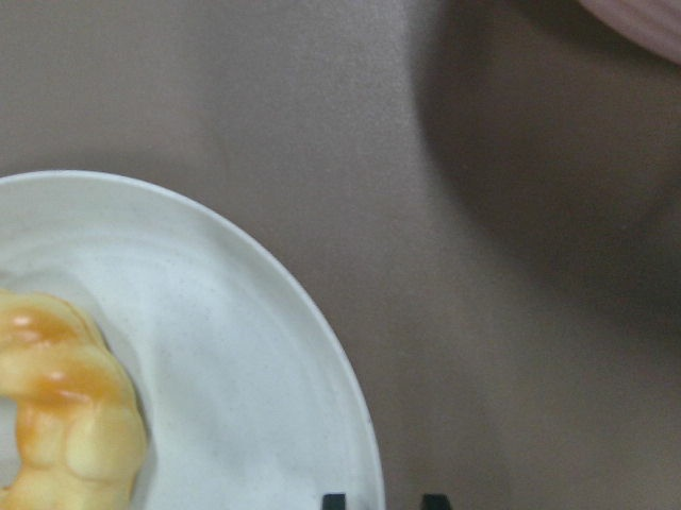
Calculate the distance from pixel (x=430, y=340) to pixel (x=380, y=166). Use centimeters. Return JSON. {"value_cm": 6.0}
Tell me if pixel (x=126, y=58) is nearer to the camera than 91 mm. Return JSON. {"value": false}
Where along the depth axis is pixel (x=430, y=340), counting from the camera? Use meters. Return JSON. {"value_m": 0.161}
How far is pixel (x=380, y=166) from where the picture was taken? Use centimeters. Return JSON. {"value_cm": 16.5}
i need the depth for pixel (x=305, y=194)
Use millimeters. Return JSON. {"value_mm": 168}
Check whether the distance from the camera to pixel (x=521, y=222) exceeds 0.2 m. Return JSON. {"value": false}
